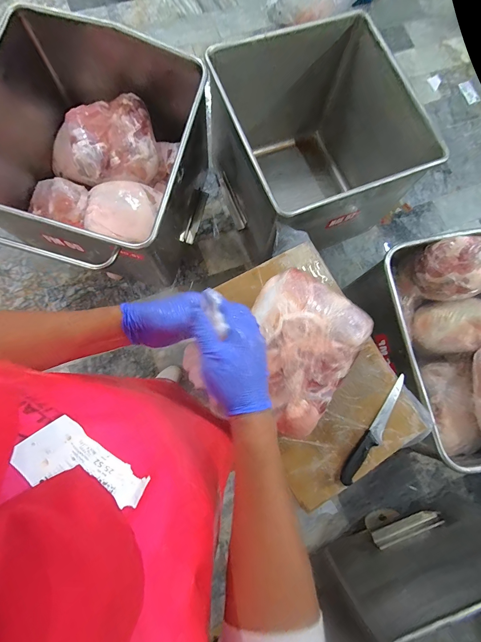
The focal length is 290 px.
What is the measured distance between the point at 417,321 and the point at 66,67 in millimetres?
1519

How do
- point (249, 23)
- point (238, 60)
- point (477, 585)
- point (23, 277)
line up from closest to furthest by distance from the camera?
point (477, 585)
point (238, 60)
point (23, 277)
point (249, 23)

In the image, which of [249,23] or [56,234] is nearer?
[56,234]

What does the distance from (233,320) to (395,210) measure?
1639 millimetres

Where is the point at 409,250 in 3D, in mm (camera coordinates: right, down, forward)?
(555, -229, 968)

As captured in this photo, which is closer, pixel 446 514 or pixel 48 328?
pixel 48 328

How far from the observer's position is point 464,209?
1.634 metres

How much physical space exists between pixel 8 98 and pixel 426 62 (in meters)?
2.155

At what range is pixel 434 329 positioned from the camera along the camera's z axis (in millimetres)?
958

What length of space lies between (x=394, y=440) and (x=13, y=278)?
5.783ft

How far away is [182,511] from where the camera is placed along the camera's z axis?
0.812ft

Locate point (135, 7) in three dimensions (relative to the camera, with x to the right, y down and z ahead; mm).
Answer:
(-597, -1778, 1699)

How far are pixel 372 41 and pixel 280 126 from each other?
0.442 meters

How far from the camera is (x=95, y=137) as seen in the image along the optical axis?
103.8 cm

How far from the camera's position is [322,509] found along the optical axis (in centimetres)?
133.8

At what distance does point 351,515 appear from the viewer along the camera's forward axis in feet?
4.405

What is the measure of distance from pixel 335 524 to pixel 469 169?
202.6 cm

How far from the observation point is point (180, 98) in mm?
1065

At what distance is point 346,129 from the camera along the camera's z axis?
1311 millimetres

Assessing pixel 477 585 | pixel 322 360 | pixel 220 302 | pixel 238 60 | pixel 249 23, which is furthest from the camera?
pixel 249 23

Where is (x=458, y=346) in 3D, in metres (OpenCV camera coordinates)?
(0.699, 0.085, 0.935)

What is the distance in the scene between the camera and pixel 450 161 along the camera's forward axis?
1.684 meters

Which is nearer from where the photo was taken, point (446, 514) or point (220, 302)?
point (220, 302)
